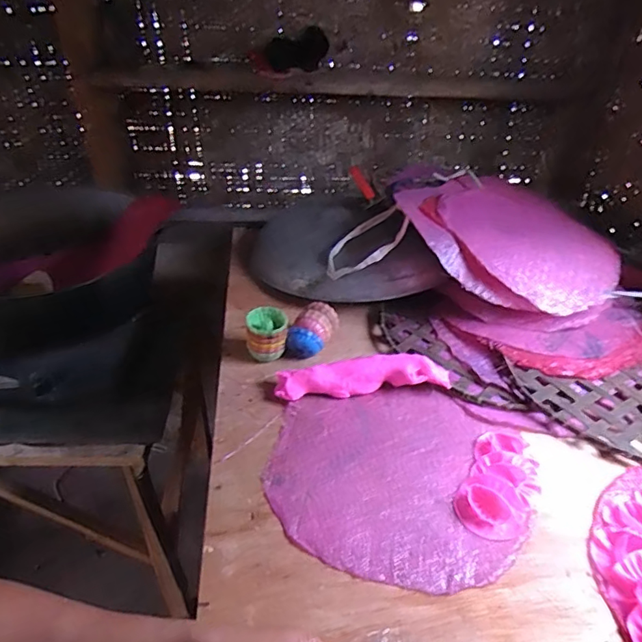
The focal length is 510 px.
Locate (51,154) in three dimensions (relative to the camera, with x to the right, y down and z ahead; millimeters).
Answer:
(-767, -472, 1439)

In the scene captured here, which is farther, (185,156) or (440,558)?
(185,156)

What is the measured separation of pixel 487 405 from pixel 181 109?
113.0cm

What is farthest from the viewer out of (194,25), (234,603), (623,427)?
(194,25)

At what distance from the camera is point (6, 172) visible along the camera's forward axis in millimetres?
1432

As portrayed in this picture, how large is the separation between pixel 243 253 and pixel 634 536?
2.633 ft

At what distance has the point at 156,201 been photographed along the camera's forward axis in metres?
1.123

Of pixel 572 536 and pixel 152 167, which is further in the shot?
pixel 152 167

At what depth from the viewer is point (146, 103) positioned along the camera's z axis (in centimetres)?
134.7

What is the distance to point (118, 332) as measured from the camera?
1.117 metres

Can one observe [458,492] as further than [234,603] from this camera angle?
Yes

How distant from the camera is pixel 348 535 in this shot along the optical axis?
56.2cm

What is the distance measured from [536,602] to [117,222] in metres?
1.085

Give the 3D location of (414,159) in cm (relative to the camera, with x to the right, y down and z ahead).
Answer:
(26.4, -45.9, 146.5)

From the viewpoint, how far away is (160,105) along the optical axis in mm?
1360

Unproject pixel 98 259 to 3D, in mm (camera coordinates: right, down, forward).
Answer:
(-489, -134, 1112)

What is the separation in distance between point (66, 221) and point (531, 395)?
1162 mm

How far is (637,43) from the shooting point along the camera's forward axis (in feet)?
3.941

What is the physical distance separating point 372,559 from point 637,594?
26.6 cm

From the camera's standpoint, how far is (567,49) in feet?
4.271

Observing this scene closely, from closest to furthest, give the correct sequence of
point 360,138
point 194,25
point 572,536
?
1. point 572,536
2. point 194,25
3. point 360,138

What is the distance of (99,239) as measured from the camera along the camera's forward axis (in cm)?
122.6

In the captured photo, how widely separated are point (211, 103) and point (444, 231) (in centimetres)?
87.1
